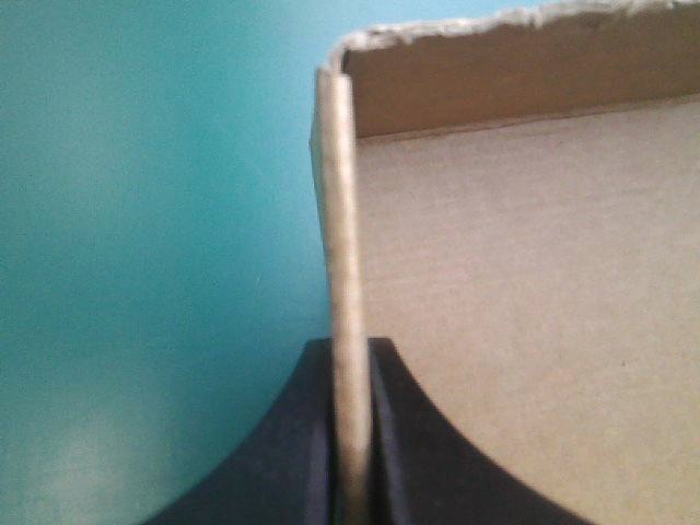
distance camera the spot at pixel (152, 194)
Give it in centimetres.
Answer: I'd say 29.6 cm.
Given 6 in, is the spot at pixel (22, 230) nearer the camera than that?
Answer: no
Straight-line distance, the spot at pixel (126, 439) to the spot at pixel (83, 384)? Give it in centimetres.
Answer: I'd say 3.5 cm.
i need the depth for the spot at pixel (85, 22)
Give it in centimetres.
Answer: 32.4 cm or so.
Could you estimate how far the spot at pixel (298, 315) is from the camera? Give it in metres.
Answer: Looks like 0.279 m.
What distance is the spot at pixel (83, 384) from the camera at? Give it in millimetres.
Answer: Its depth is about 269 mm.
